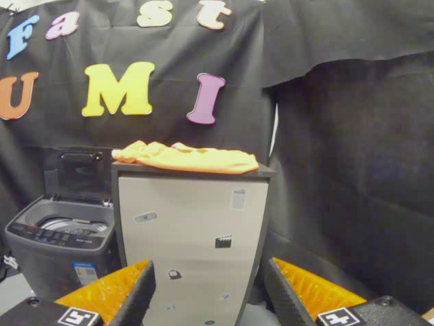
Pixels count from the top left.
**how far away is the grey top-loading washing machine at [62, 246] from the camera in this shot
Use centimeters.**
44.8 centimeters

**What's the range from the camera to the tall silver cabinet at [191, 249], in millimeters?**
521 millimeters

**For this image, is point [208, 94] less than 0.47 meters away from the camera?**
no

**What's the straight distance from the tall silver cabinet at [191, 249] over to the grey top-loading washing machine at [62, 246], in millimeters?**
361 millimeters

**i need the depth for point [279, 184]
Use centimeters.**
106.2 centimeters

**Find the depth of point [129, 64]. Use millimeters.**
965 millimeters

